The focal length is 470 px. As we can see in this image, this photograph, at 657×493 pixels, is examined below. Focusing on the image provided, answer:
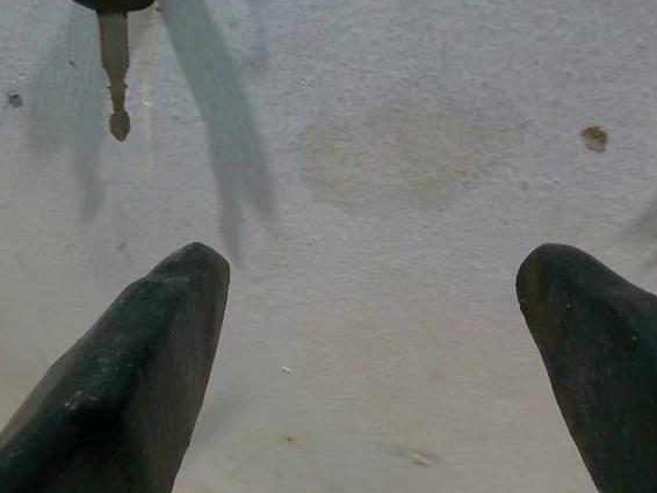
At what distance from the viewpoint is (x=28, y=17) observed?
19.4 cm

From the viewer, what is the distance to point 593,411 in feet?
0.245

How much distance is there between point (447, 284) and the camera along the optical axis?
0.194m

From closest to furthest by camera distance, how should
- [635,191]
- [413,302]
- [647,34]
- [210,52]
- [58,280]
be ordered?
[647,34] → [635,191] → [210,52] → [413,302] → [58,280]

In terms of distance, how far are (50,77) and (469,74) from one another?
176mm

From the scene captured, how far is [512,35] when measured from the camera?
5.57 inches

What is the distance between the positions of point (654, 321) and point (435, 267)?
0.405ft

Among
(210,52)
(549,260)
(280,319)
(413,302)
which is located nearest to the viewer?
(549,260)

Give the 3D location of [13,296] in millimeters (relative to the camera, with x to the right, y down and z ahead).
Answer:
(-204, 32, 305)

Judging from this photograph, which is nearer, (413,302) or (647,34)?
(647,34)

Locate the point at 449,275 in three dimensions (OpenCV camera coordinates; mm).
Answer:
(49, 12, 192)

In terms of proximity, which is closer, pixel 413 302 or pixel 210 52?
pixel 210 52

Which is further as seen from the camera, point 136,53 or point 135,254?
point 135,254

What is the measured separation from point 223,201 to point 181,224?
29 mm

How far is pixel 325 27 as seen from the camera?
158 mm

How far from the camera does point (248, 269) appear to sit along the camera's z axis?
0.740 feet

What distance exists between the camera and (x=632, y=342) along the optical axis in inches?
2.61

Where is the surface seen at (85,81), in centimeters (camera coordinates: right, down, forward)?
(-10.3, -7.0, 19.9)

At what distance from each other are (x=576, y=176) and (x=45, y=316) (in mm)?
312

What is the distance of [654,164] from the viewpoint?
146 mm

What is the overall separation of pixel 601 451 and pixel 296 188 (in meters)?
0.145

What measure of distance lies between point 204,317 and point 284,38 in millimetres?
117

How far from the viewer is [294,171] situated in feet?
0.625
